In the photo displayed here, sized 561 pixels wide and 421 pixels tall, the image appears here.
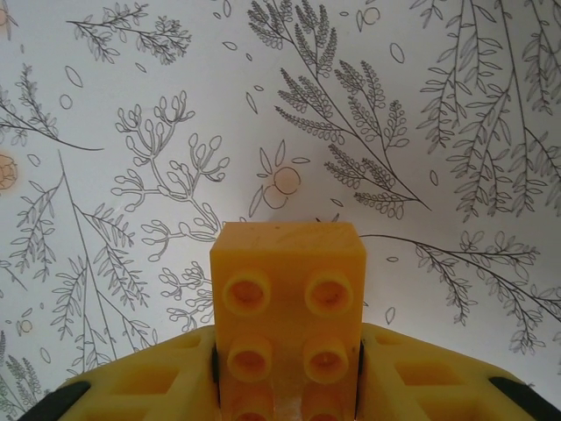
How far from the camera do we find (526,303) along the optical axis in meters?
0.12

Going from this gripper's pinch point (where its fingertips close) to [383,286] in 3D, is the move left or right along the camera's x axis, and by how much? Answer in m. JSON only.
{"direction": "right", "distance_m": 0.038}

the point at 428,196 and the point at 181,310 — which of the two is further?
the point at 181,310

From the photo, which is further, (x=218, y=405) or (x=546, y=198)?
(x=546, y=198)

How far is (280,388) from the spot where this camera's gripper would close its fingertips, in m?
0.01

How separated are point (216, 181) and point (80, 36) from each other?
8.6cm

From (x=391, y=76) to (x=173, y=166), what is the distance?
0.302ft

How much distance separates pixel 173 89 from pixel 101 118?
35 mm

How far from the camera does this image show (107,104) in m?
0.14

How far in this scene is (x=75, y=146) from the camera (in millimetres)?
148

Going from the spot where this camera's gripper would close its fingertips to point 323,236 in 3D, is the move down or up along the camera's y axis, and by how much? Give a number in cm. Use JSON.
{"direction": "up", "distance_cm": 3.0}

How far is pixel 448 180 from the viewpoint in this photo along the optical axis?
0.12 metres

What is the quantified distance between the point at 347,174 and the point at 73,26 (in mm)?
131

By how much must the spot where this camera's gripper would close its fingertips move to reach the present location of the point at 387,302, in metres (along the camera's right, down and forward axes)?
(0.039, 0.000, 0.039)

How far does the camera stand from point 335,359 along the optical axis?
7.6cm

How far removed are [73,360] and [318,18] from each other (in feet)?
0.60

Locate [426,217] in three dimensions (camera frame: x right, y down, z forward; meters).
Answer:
(0.053, 0.003, 0.127)

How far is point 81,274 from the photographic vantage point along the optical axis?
15.4cm

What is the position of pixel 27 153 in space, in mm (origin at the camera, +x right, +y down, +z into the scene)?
(-115, -26, 153)

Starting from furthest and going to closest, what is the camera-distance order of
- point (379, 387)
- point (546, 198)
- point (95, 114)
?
point (95, 114)
point (546, 198)
point (379, 387)

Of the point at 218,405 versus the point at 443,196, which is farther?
the point at 443,196

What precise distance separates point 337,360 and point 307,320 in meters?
0.01

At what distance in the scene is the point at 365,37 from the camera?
0.12 meters

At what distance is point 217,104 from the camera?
13.6 cm

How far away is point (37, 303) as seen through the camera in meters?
0.16

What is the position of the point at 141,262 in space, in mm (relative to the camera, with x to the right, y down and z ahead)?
(-61, 23, 148)

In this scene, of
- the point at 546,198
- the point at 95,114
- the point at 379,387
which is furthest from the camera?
the point at 95,114
